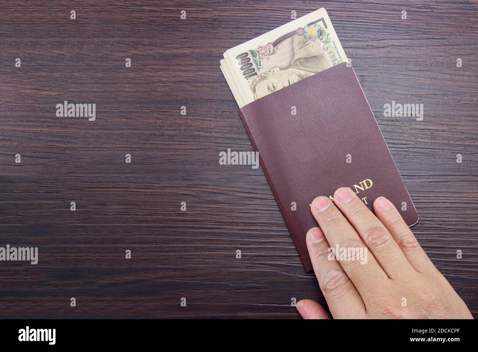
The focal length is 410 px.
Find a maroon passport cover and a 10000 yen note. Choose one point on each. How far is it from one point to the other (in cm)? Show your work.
Maroon passport cover: at (322, 149), depth ≈ 29.0 cm
10000 yen note: at (282, 57), depth ≈ 29.5 cm
Offset across the image ≈ 7.2 cm
Depth offset = 29.5 − 29.0 = 0.5 cm
Straight-line distance = √(offset across the image² + depth offset²) = √(7.2² + 0.5²) = 7.2 cm
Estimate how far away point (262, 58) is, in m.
0.29
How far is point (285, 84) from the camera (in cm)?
29.4
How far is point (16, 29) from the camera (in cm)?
30.1
